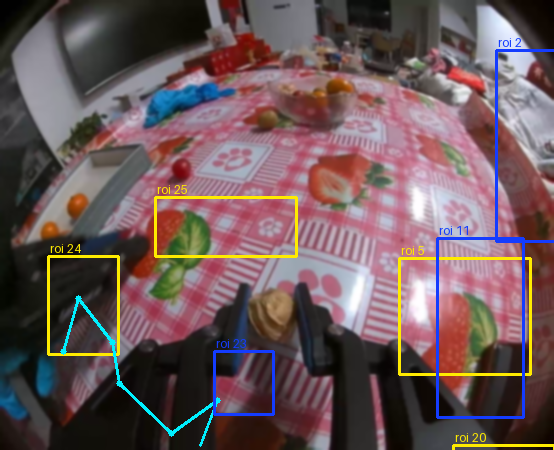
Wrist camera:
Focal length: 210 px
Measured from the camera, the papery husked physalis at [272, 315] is 99 millimetres away.
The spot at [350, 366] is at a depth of 56 millimetres.
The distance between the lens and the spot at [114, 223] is 199 millimetres.
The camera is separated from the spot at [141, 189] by 224 millimetres.
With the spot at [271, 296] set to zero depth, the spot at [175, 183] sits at 112 millimetres.
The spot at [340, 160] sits 204 millimetres from the camera.
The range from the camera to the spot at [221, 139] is 261 millimetres.
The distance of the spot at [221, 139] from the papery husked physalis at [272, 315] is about 245 millimetres.
